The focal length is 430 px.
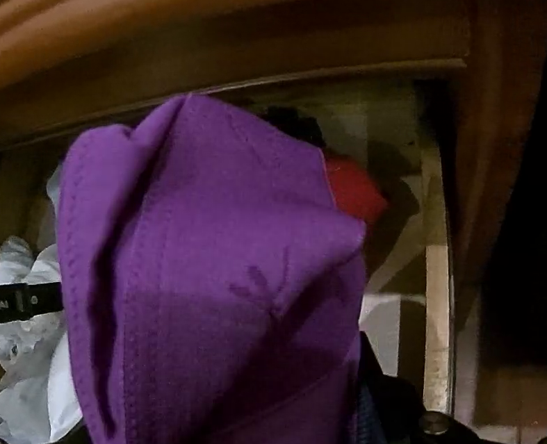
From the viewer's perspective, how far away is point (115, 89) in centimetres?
16.1

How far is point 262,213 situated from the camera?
81 millimetres

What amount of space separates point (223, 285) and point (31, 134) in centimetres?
18.9

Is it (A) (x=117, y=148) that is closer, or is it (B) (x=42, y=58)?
(A) (x=117, y=148)

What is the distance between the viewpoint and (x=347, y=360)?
0.10m

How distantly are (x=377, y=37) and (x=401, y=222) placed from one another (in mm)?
154

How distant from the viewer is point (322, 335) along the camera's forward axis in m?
0.09

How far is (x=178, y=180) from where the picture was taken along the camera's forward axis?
7.8 centimetres

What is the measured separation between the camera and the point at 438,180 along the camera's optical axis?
0.20 meters

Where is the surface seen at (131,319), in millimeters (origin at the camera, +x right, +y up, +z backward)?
(-22, -15, -64)

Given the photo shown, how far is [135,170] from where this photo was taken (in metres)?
0.07

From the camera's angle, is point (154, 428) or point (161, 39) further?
point (161, 39)

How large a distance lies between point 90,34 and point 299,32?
6.5cm

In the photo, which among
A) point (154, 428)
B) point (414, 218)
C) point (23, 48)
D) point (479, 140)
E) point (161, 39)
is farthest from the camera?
point (414, 218)

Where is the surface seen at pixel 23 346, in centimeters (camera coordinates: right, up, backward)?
(-19.1, -9.4, -27.7)

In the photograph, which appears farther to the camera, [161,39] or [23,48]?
[161,39]

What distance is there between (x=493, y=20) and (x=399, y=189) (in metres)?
0.17

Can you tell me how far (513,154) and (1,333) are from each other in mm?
366

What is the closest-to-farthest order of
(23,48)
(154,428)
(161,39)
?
(154,428)
(23,48)
(161,39)

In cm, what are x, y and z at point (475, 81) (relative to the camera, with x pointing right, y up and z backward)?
(7.5, 5.2, -14.0)

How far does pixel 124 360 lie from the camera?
0.06 metres

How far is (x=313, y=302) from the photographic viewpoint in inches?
3.47

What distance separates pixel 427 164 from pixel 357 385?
0.443ft
